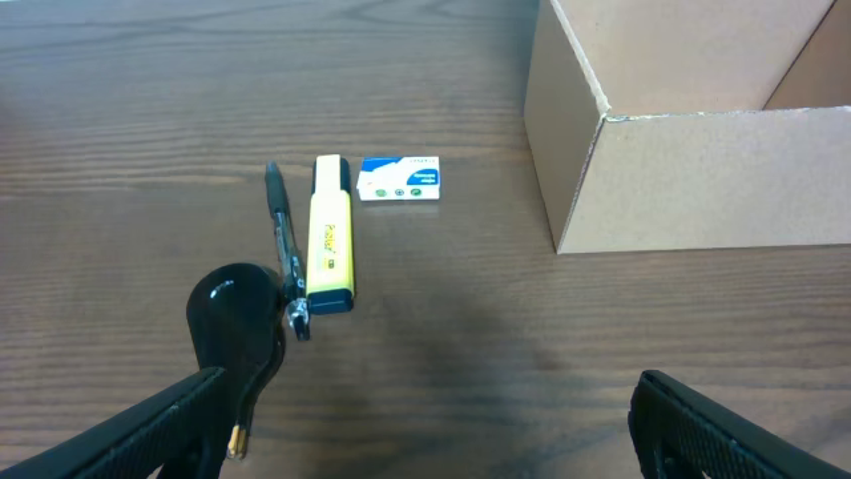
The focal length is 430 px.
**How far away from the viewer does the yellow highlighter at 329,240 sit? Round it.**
25 centimeters or so.

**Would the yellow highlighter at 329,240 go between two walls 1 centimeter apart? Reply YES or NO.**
NO

